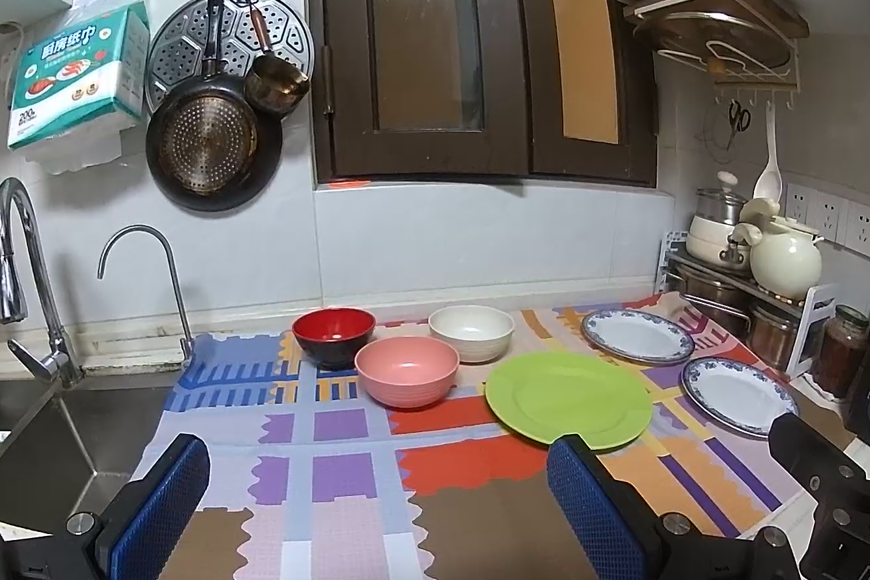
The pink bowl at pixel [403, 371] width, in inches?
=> Somewhere near 4.8 in.
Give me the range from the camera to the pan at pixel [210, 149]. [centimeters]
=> Roughly 53.3 cm from the viewpoint.
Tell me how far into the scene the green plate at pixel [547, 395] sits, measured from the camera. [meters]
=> The green plate at pixel [547, 395] sits about 0.479 m away.
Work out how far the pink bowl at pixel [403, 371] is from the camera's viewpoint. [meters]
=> The pink bowl at pixel [403, 371] sits about 0.535 m away.
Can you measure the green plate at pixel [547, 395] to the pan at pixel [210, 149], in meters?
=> Approximately 0.581 m.
